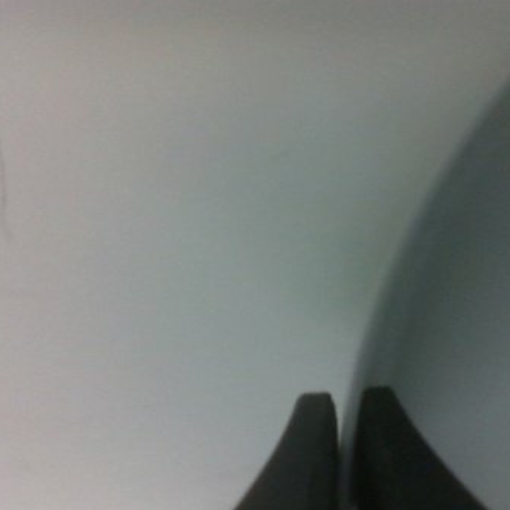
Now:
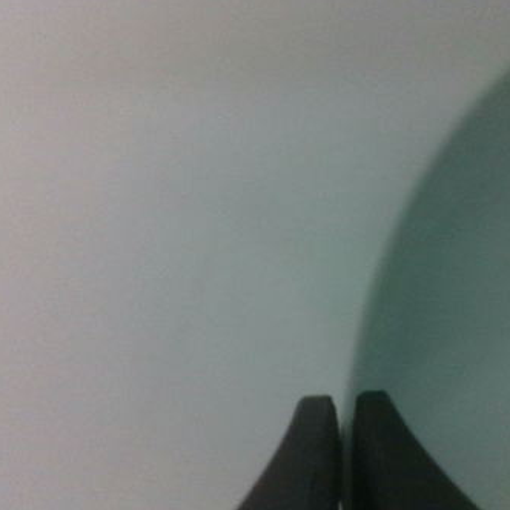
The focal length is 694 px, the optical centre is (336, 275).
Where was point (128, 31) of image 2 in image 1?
out of view
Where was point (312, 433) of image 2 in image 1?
on the gripper
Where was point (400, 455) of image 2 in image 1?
on the gripper
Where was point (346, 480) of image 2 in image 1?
on the gripper
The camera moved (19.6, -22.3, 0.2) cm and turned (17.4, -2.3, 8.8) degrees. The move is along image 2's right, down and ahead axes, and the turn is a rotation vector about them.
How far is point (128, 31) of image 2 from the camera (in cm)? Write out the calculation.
Same point in image 1: out of view, so can't triangulate
Depth ≈ 17.9 cm
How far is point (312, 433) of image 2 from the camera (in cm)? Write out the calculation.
Same point in image 1: it moves with the camera, so can't triangulate
Depth ≈ 10.1 cm
